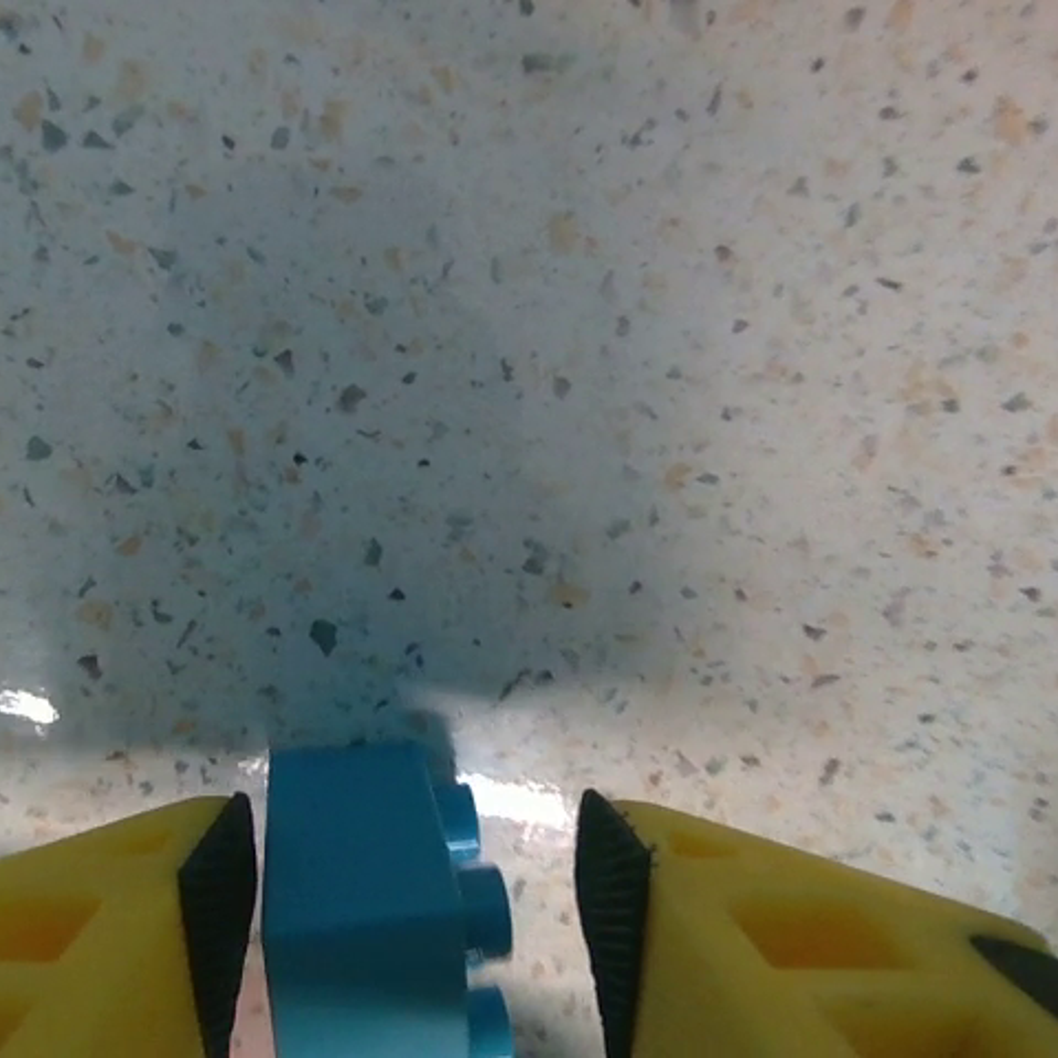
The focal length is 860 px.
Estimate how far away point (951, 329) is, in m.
0.10
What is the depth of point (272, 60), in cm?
8.6
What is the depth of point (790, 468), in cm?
10.5
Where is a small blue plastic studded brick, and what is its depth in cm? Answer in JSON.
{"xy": [358, 884], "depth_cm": 8.4}
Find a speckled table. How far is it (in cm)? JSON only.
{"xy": [406, 331], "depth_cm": 9.5}
